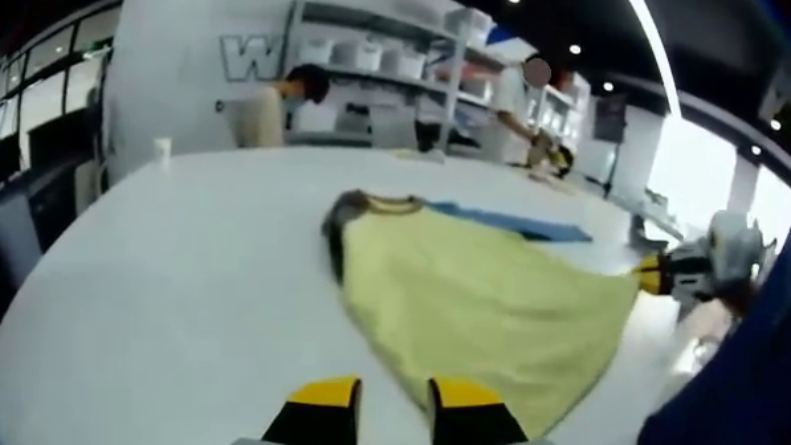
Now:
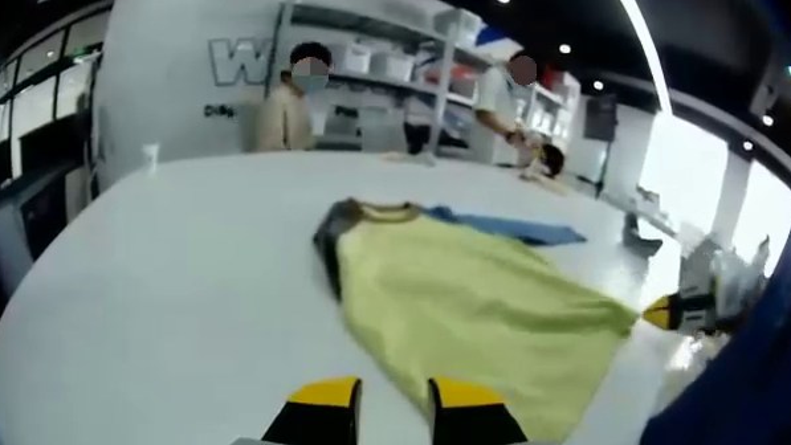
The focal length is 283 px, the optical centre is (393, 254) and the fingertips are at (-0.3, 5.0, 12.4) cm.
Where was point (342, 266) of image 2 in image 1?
[346, 254]
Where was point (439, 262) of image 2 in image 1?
[441, 255]
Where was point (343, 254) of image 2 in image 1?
[348, 244]
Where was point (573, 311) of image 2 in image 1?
[574, 307]
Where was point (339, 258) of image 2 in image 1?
[344, 247]
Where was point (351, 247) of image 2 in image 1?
[356, 236]
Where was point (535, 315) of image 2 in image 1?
[536, 309]
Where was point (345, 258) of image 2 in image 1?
[349, 248]
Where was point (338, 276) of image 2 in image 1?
[342, 263]
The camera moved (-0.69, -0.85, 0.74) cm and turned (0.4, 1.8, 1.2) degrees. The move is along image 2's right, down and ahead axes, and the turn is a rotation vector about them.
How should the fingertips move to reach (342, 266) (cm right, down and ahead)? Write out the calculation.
Match in image 1: (346, 254)
Lens distortion: small
Corrected for the turn = (346, 254) rotated by (-0.4, -1.8, -1.2) degrees = (337, 257)
Shift in y = 257 − 266 = -9 px, too small to triangulate
Estimated depth ≈ 30.2 cm
Right of the camera = (x − centre x) × depth / focal length = (342 − 393) × 30.2 / 283 = -5.4 cm
Down from the camera = (y − centre y) × depth / focal length = (266 − 254) × 30.2 / 283 = 1.3 cm
Offset = (right, down, depth) − fingertips = (-5.4, 1.3, 30.2) − (-0.3, 5.0, 12.4) = (-5.1, -3.7, 17.8) cm
Between the fingers? no
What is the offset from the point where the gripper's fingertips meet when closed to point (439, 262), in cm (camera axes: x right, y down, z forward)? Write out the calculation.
Match in image 1: (441, 255)
Lens distortion: small
Corrected for the turn = (441, 255) rotated by (-0.4, -1.8, -1.2) degrees = (432, 256)
Shift in x = 432 − 439 = -7 px, too small to triangulate
Estimated depth ≈ 36.5 cm
Right of the camera = (x − centre x) × depth / focal length = (439 − 393) × 36.5 / 283 = 5.9 cm
Down from the camera = (y − centre y) × depth / focal length = (262 − 254) × 36.5 / 283 = 1.0 cm
Offset = (right, down, depth) − fingertips = (5.9, 1.0, 36.5) − (-0.3, 5.0, 12.4) = (6.2, -4.0, 24.1) cm
Between the fingers? no
